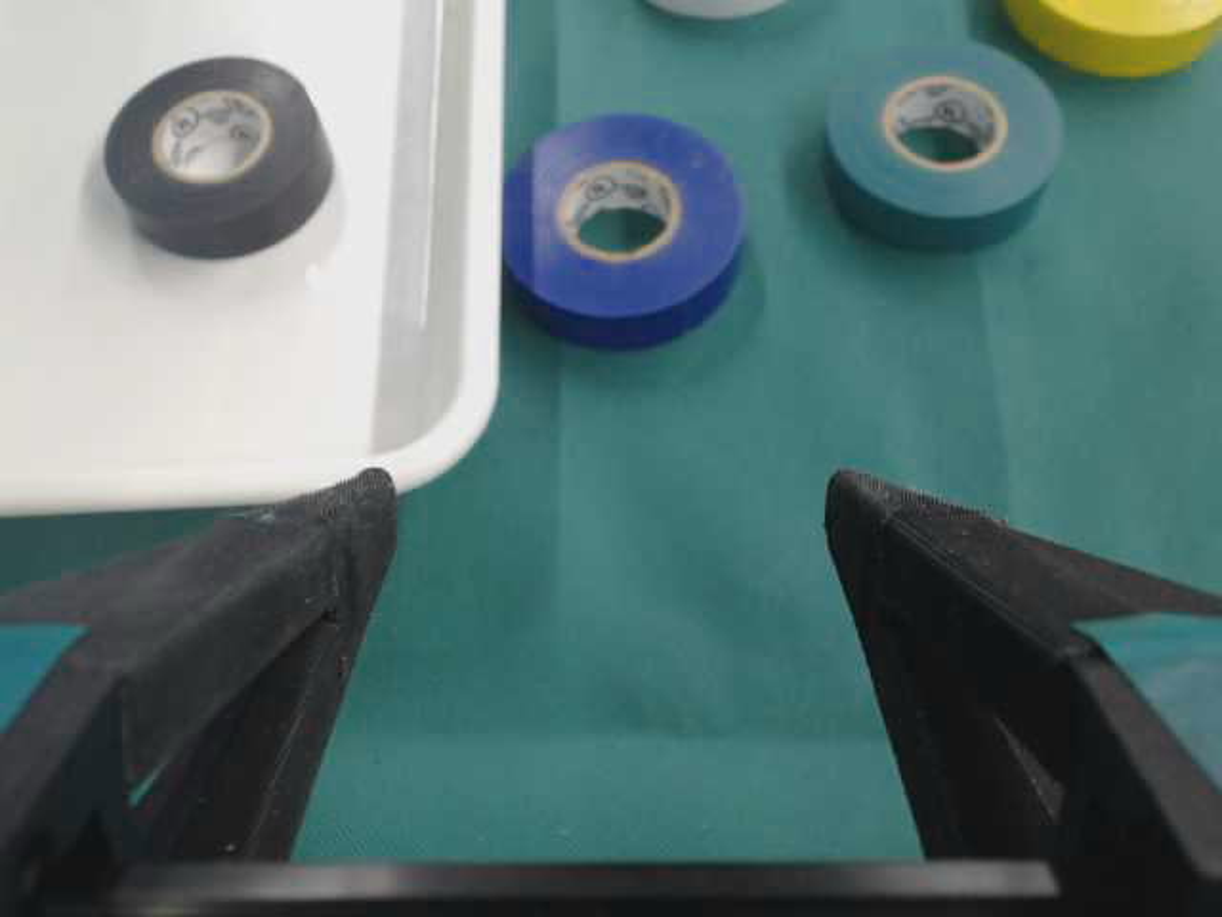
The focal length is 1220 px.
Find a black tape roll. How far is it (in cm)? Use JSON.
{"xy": [218, 153], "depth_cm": 39.8}
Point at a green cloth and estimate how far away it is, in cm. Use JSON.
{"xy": [1169, 654], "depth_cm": 9.5}
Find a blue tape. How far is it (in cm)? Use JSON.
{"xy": [592, 297], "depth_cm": 34.8}
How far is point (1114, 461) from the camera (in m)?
0.33
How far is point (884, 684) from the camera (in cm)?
14.4
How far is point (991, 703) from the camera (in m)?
0.11
